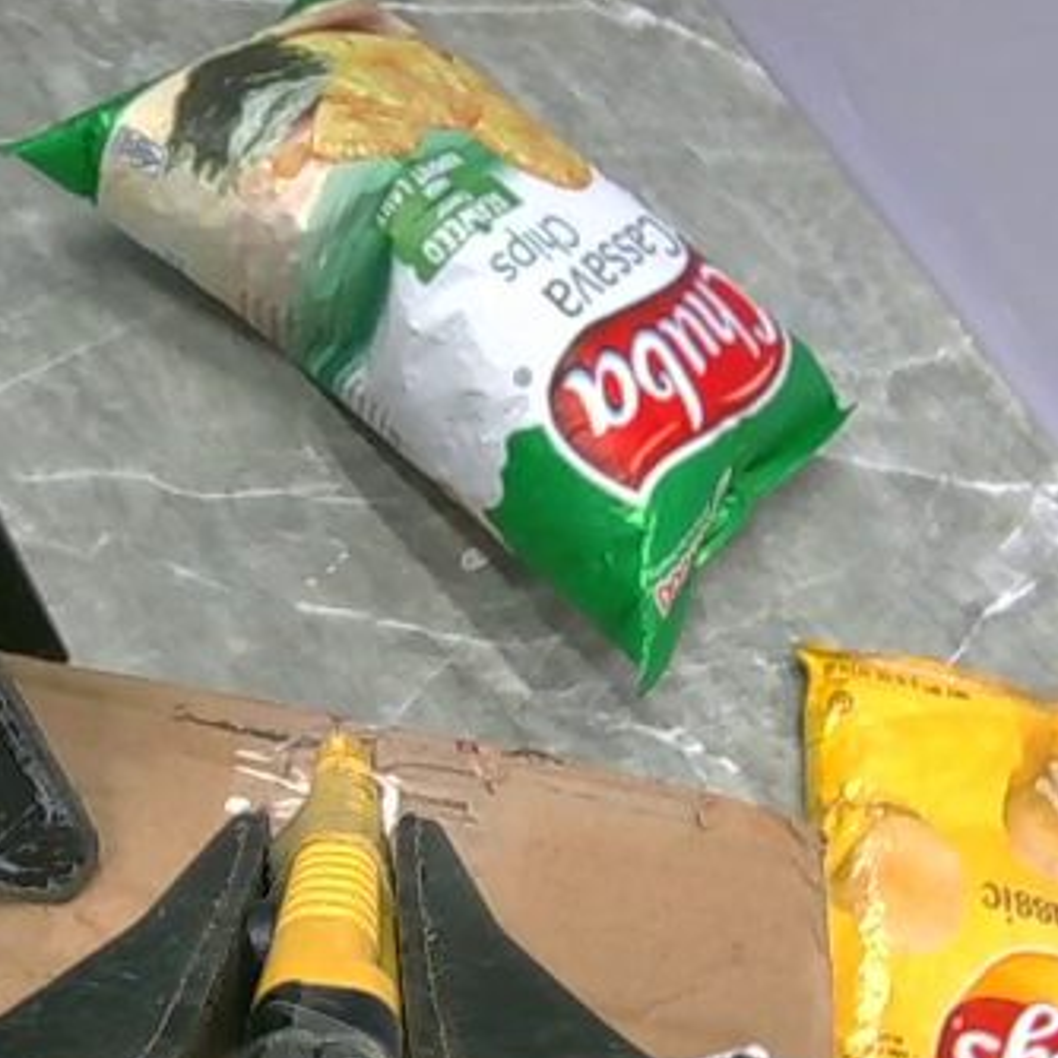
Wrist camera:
Query: From end to end, how long is the green chip bag (cm)?
Result: 23.3
Query: the green chip bag how wide
Report lengths in cm.
Result: 11.5
